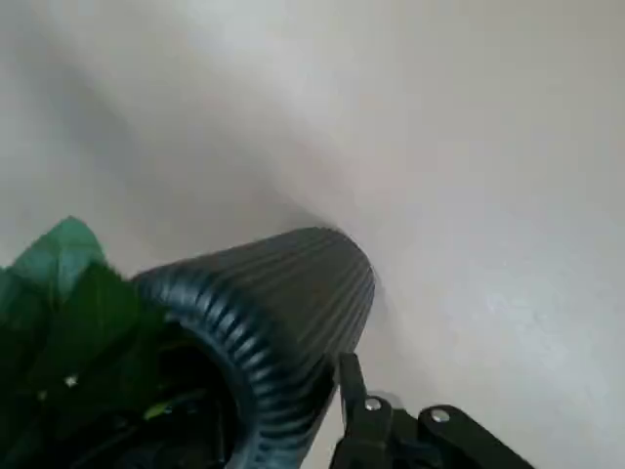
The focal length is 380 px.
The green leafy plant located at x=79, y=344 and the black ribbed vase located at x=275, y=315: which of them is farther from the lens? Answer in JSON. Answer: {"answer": "black ribbed vase"}
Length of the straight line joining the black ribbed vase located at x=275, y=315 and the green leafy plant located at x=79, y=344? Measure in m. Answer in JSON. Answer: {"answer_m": 0.056}
